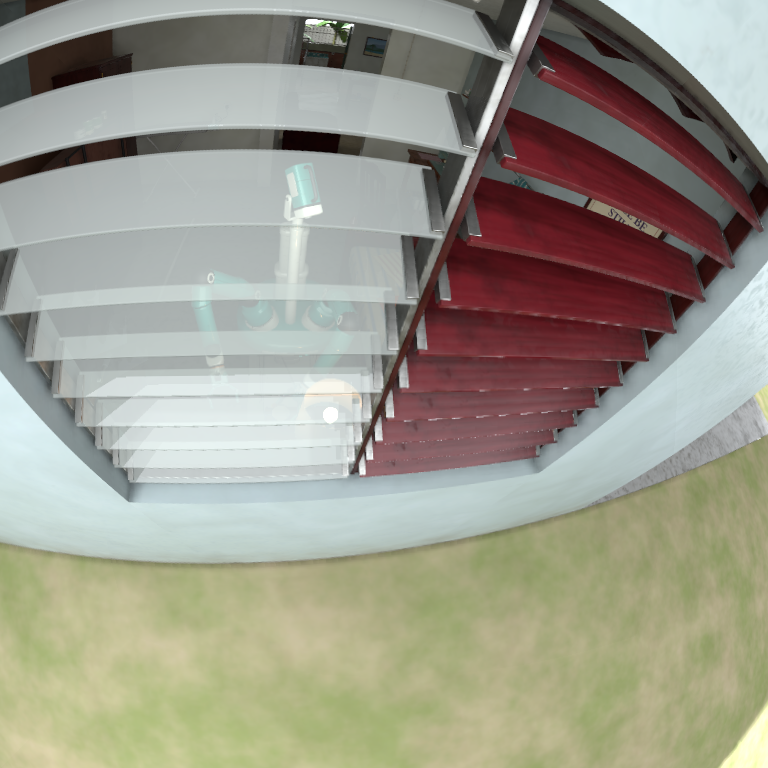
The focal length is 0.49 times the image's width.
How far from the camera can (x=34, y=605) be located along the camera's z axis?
1.218 metres

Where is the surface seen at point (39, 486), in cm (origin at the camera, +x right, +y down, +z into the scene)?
(-90.3, 26.9, 65.4)

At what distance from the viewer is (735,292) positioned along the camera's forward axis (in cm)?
48.9

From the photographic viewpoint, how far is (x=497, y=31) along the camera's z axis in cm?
22.5

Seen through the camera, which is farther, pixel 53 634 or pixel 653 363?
pixel 53 634

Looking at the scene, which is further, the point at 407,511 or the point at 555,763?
the point at 555,763

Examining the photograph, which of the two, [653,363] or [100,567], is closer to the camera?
[653,363]

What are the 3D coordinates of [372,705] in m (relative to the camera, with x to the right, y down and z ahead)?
(-0.062, 1.729, 1.481)

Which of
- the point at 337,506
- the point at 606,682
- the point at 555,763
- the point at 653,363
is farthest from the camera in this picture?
the point at 606,682

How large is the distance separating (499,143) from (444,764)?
2594 mm

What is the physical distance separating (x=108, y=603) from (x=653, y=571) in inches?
152.62

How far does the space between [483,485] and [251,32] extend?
14.898 feet

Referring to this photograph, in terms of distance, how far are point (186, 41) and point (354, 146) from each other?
3.424 m

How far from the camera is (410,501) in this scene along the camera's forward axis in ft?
3.621

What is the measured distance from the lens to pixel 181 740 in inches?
43.22

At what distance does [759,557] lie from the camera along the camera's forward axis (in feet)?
8.211

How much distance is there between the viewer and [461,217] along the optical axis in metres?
0.388

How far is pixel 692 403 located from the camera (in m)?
0.956

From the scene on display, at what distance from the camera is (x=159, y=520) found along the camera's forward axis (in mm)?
952

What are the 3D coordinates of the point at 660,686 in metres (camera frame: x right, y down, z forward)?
(2.173, 2.377, 1.643)

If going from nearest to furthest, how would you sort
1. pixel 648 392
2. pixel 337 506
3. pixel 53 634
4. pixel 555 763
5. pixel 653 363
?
pixel 653 363, pixel 648 392, pixel 337 506, pixel 53 634, pixel 555 763

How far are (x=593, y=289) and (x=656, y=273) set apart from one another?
12.2cm

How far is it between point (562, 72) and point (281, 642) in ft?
7.444
